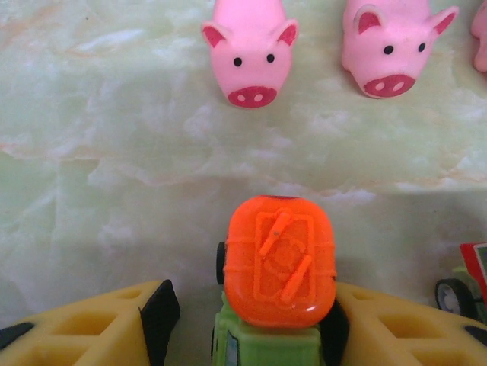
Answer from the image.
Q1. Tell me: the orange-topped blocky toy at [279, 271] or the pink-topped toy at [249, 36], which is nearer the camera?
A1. The orange-topped blocky toy

